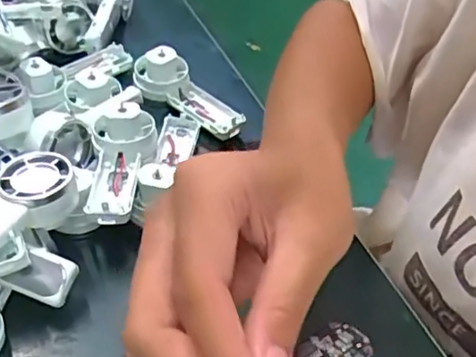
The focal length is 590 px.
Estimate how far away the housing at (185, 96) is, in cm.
41.0
